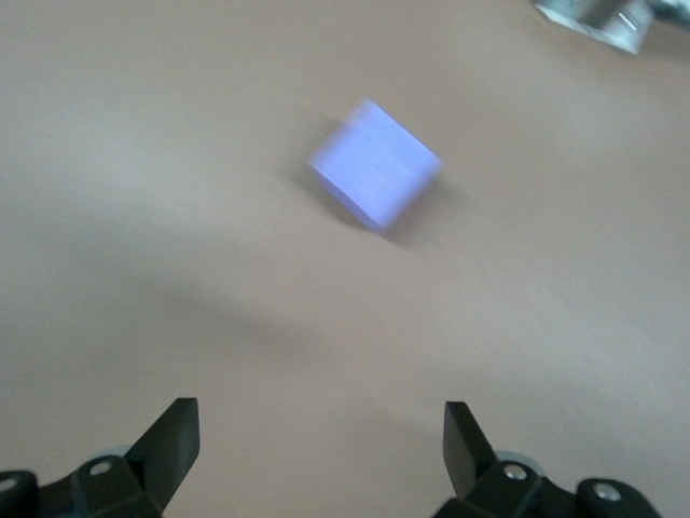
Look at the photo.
Moving straight along its axis, the tool tip reaches the level of the light blue block after 0.126 m.
In the left-right direction, the light blue block is displaced from the claw by 0.026 m to the right.
